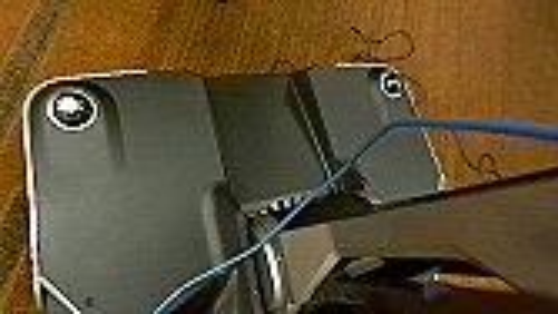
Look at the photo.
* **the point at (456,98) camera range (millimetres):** 1041
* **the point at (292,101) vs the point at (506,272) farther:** point at (292,101)
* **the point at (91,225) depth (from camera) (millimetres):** 363
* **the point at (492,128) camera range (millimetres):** 143
